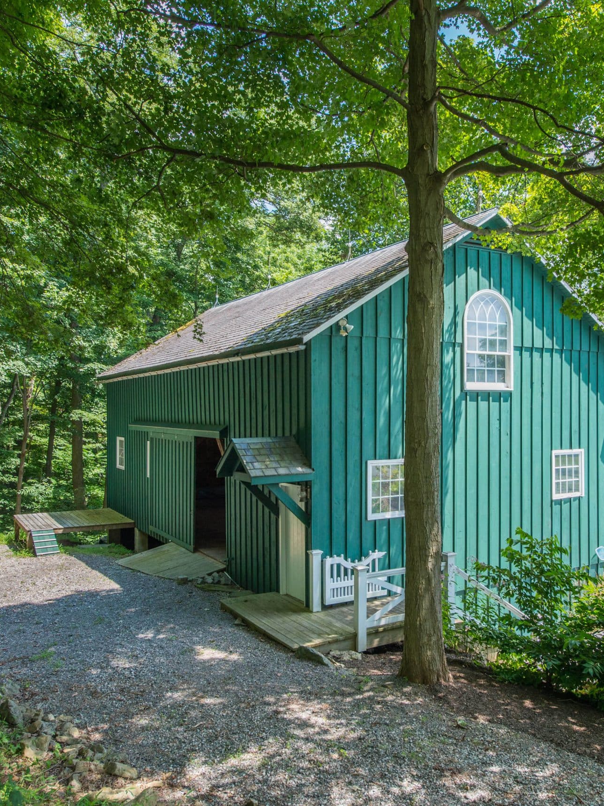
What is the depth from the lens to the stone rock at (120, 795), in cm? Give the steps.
Edges: (94, 794), (138, 794)
Physical span across the view ≈ 27.8 cm
Span in pixels = 138 - 94 = 44 px
Focal length ≈ 600 px
Distance from the camera = focal length × physical span / span in pixels = 600 × 27.8 / 44 = 379.1 cm
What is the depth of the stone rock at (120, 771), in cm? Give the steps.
Edges: (103, 765), (138, 774)
Physical span across the view ≈ 24.8 cm
Span in pixels = √((138 - 103)² + (774 - 765)²) = 36 px
Distance from the camera = focal length × physical span / span in pixels = 600 × 24.8 / 36 = 413.3 cm
